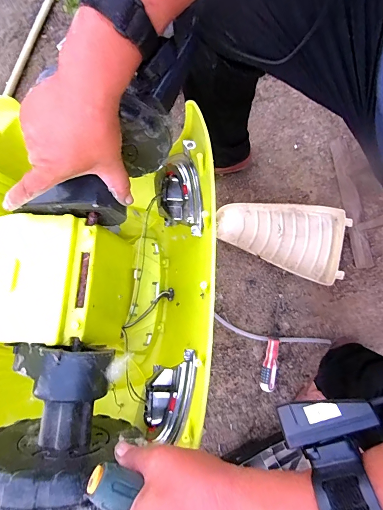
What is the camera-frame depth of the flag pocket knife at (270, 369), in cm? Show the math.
Edge pixels: (273, 338), (266, 392)
Physical size across the line of sight ~ 12.1 cm
Size in the image = sqrt((273 - 266)**2 + (392 - 338)**2) = 54 px
Focal length ~ 310 px
Distance = focal length * physical size / size in the image = 310 * 12.1 / 54 = 69.5 cm
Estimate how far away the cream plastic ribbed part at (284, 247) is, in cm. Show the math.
Edge pixels: (216, 228), (342, 248)
Physical size across the line of sight ~ 30.4 cm
Size in the image = sqrt((342 - 216)**2 + (248 - 228)**2) = 128 px
Distance = focal length * physical size / size in the image = 310 * 30.4 / 128 = 73.6 cm
